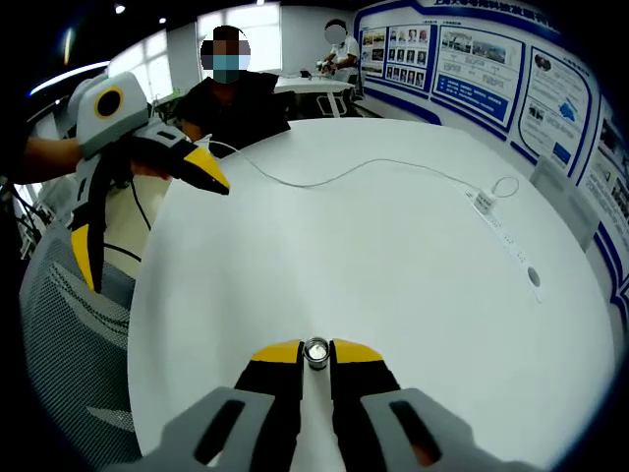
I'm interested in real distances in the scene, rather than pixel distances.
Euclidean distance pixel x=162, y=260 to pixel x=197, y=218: 8.4 centimeters
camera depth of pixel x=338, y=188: 32.2 centimeters
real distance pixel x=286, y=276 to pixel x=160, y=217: 26.0 centimeters
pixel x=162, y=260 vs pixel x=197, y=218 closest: pixel x=162, y=260
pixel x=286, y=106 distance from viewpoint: 45.4 centimeters
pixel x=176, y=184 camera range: 34.9 centimeters
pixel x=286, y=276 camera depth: 21.6 centimeters
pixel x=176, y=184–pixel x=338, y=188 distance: 33.3 centimeters
